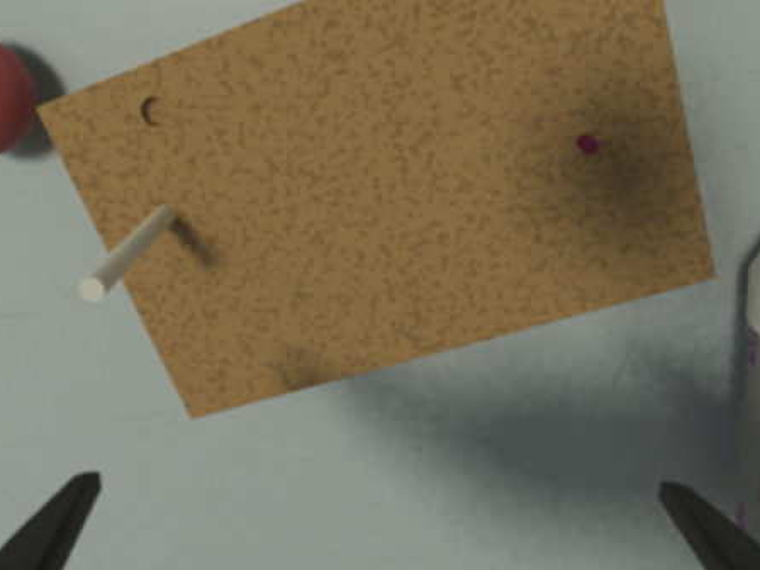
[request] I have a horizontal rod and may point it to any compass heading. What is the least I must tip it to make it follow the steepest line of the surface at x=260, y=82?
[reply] 0°
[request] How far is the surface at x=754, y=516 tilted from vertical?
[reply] 13°
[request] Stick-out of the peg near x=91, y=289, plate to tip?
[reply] 6 centimetres
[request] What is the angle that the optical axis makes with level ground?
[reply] 67°
